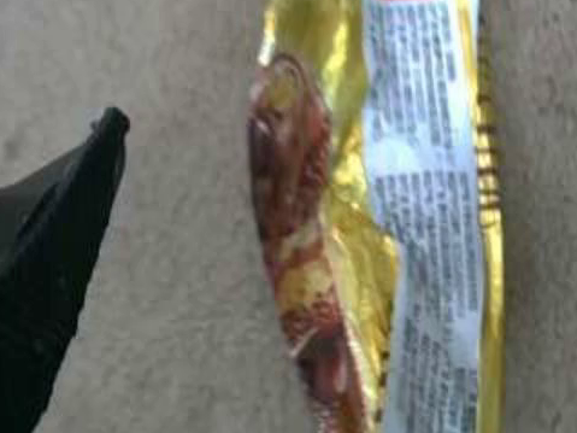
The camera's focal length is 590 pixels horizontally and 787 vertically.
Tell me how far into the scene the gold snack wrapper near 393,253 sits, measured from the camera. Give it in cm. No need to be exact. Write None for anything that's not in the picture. 16 centimeters
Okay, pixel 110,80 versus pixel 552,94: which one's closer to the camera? pixel 552,94
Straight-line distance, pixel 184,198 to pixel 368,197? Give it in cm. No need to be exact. 6 centimeters
